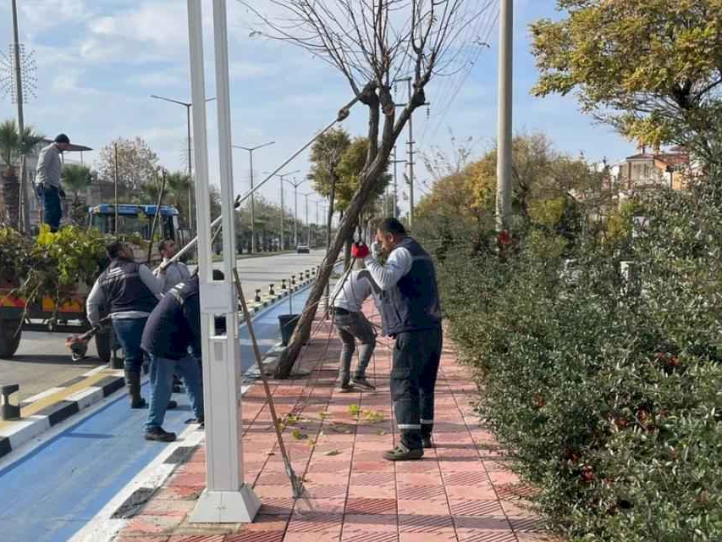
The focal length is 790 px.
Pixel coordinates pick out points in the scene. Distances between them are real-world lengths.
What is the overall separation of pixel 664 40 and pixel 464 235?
4.14 metres

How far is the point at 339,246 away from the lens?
8.55m

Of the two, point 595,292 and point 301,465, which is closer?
point 595,292

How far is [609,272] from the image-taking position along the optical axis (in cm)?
470

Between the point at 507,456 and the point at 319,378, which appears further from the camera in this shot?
the point at 319,378

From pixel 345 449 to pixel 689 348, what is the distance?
3.26 metres

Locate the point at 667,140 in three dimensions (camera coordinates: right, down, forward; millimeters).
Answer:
(2359, -1011, 6307)

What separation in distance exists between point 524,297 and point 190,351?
108 inches

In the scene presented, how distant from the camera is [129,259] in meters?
7.60

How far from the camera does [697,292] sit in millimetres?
2867

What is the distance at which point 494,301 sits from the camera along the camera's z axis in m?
7.60

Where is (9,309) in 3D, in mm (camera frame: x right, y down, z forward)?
(-4497, 494, 9832)

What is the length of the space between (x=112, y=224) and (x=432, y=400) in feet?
29.7

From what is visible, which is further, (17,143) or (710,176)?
(17,143)

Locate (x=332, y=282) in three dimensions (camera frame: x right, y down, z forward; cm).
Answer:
(-71, 28, 1920)

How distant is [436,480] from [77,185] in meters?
32.8

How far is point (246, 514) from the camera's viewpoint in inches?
170

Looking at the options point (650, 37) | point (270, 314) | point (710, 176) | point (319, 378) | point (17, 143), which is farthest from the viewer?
point (17, 143)

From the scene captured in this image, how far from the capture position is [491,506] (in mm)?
4623

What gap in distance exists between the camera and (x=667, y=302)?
3079 mm

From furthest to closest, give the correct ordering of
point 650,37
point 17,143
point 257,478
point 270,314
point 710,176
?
point 17,143 > point 270,314 > point 650,37 > point 257,478 > point 710,176

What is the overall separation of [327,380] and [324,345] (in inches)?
111

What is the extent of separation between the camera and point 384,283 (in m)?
5.43
